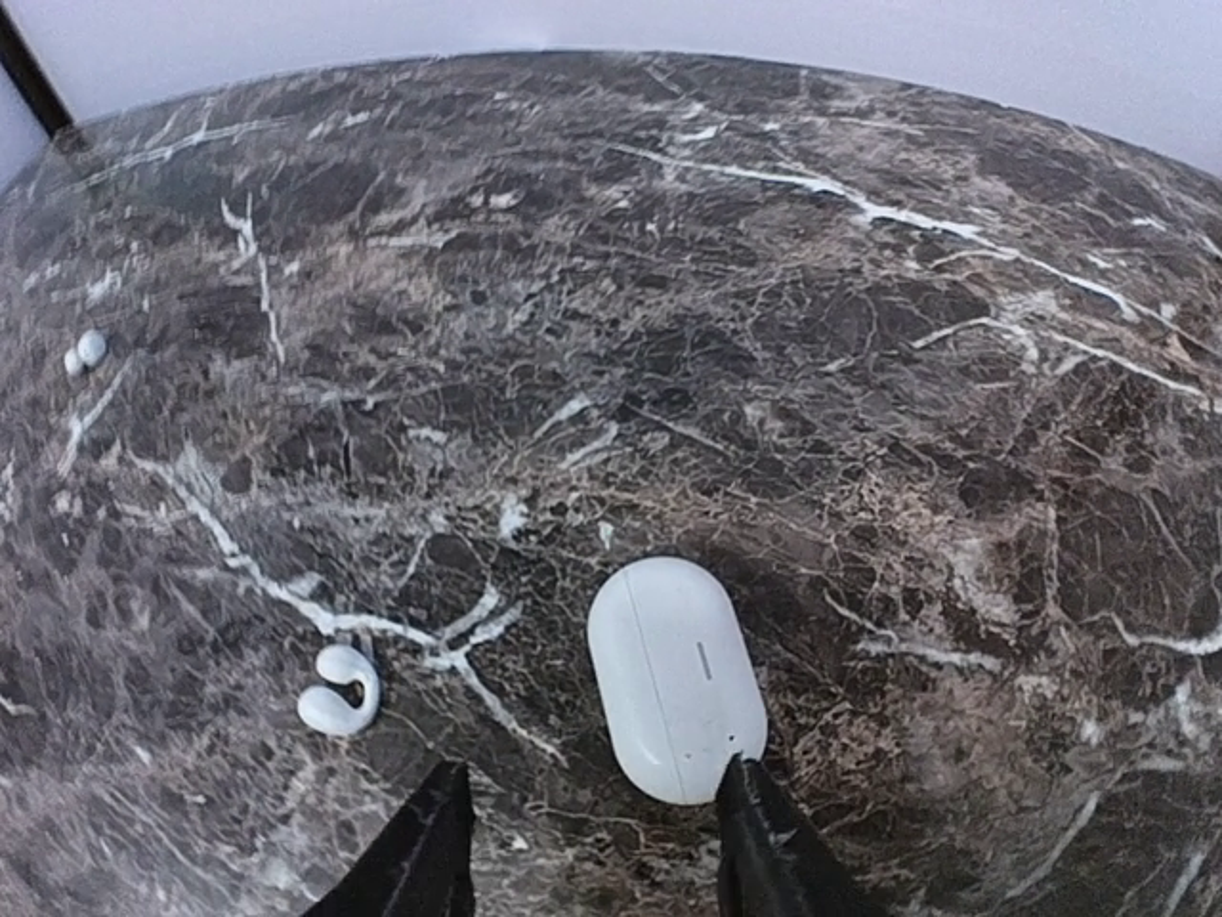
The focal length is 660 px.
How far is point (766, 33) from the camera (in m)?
0.35
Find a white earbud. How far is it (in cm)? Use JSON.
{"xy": [325, 711], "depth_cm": 16.8}
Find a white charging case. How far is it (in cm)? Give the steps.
Pixel: (669, 650)
Edges: (603, 703), (747, 659)
Span in pixels = sqrt((747 - 603)^2 + (703 - 659)^2) = 151 px
True span: about 3.8 cm
Depth = focal length * true span / span in pixels = 660 * 3.8 / 151 = 16.6 cm
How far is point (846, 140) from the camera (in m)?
0.29
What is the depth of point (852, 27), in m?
0.33
